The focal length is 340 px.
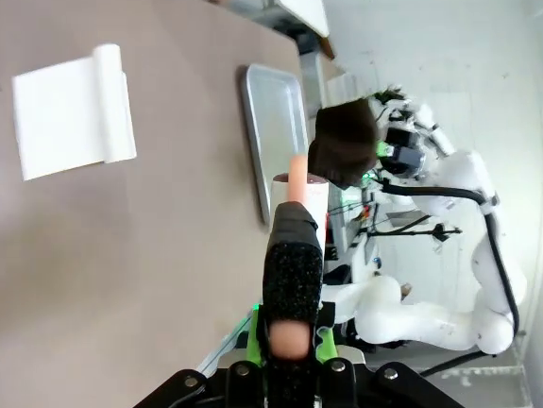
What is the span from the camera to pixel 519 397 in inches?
99.12

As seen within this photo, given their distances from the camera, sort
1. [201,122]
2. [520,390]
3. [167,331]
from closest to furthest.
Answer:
[167,331], [201,122], [520,390]

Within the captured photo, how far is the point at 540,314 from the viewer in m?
2.780

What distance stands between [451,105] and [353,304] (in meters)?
3.054

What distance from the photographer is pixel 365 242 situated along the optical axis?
244.1 centimetres

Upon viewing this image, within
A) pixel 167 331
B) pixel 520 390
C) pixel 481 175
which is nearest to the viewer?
pixel 167 331

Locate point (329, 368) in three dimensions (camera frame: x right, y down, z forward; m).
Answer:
(0.019, 0.053, 0.101)

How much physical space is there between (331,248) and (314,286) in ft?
6.763

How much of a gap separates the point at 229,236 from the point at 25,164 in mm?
382

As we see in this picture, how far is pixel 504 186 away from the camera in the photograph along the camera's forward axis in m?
3.021

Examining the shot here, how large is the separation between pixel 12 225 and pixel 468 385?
4.104 meters

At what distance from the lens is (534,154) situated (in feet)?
9.143

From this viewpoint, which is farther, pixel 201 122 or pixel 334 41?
pixel 334 41

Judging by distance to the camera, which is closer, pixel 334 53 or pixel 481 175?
pixel 481 175

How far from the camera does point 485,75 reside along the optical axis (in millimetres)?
2885

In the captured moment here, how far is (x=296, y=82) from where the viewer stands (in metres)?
0.897

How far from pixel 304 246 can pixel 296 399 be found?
5.5cm

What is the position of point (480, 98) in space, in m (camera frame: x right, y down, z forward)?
(2.153, -1.102, 2.973)

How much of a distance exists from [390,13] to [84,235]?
12.607 feet

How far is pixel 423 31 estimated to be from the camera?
307.4 centimetres

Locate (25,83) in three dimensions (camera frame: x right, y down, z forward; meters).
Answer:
(-0.232, -0.117, 0.251)

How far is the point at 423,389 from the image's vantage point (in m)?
0.087

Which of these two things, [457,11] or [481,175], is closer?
[481,175]
